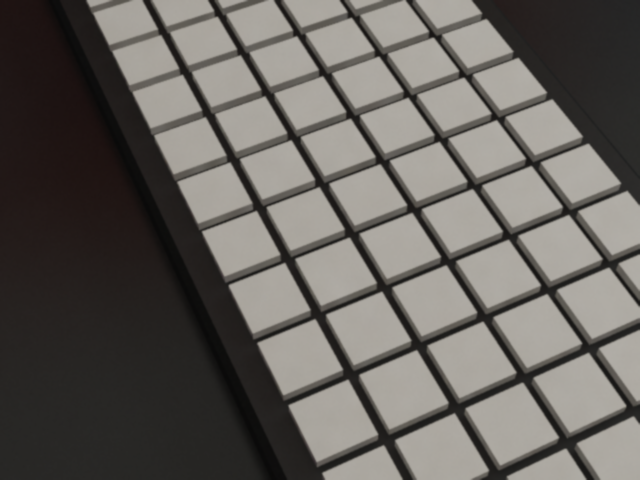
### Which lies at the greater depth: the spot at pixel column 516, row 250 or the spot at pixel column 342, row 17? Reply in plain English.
Of the spot at pixel column 516, row 250 and the spot at pixel column 342, row 17, the one farther from the camera is the spot at pixel column 342, row 17.

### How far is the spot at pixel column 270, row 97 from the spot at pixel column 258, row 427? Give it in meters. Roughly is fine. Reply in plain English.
A straight line from the spot at pixel column 270, row 97 to the spot at pixel column 258, row 427 would be 0.11m long.

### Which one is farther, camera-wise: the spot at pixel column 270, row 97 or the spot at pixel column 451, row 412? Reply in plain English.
Checking the spot at pixel column 270, row 97 against the spot at pixel column 451, row 412, the farther from the camera turns out to be the spot at pixel column 270, row 97.

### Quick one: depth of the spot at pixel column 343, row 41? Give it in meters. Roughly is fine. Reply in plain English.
The estimated depth of the spot at pixel column 343, row 41 from the camera is 0.32m.

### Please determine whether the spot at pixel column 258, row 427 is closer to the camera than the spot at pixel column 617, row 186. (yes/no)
yes

